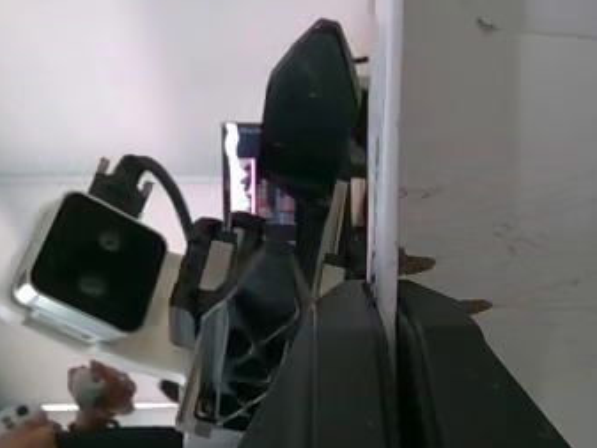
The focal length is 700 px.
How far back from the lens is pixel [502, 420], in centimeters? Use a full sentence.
The range from the camera to pixel [502, 420] is 6.7 centimeters.
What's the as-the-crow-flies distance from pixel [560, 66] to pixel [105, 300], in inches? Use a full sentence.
The estimated distance from pixel [105, 300] to pixel [560, 66] is 6.2 inches.
